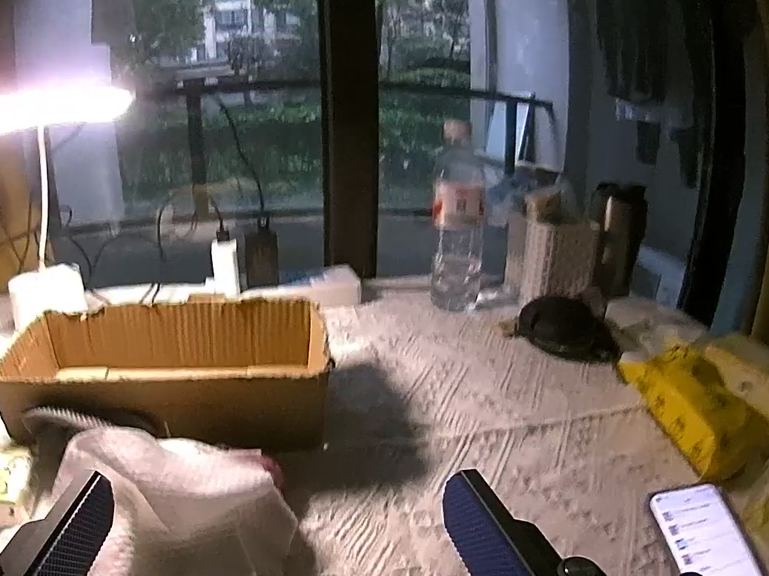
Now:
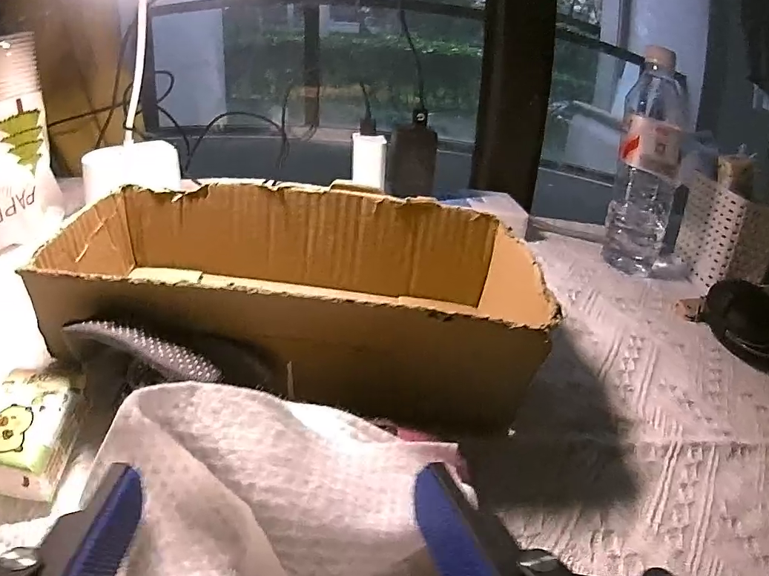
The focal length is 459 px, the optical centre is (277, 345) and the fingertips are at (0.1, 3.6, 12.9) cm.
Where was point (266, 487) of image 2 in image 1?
[140, 473]
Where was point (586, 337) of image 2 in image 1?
[399, 371]
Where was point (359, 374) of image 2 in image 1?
[212, 422]
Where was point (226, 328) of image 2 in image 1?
[124, 404]
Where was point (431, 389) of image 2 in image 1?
[258, 425]
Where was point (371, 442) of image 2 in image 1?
[207, 454]
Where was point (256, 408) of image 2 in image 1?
[133, 437]
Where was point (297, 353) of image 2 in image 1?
[169, 415]
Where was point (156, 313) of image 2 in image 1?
[78, 399]
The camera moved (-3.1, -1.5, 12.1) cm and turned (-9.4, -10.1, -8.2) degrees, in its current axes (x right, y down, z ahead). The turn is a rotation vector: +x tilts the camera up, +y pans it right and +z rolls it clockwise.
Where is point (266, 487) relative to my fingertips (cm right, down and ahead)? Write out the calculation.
Match in image 1: (140, 473)
Lens distortion: small
With the camera's turn undone = (140, 473) rotated by (9.4, 10.1, 8.2) degrees = (217, 378)
Shift in y = 378 − 487 = -109 px
Pixels from centre = 378 − 345 = 33 px
Depth = (focal length × move down − pixels from centre × move ahead) ÷ shift = (459 × (-1.5) − 33 × 12.1) ÷ (-109) = (-688.5 − 399.3) ÷ (-109) = -1087.8 ÷ (-109) = 10.0 cm
Right of the camera = (x − centre x) × depth ÷ focal length = (266 − 277) × 10.0 ÷ 459 = -0.2 cm
Down from the camera = (y − centre y) × depth ÷ focal length = (487 − 345) × 10.0 ÷ 459 = 3.1 cm
Offset = (right, down, depth) − fingertips = (-0.2, 3.1, 10.0) − (0.1, 3.6, 12.9) = (-0.3, -0.5, -2.9) cm
Between the fingers? maybe
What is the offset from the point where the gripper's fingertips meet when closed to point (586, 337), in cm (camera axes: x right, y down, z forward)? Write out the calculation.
Match in image 1: (399, 371)
Lens distortion: too large to triangulate
Estimated depth ≈ 26.1 cm
Right of the camera ≈ 21.2 cm
Down from the camera ≈ -0.5 cm
Offset = (right, down, depth) − fingertips = (21.2, -0.5, 26.1) − (0.1, 3.6, 12.9) = (21.1, -4.1, 13.2) cm
Between the fingers? no
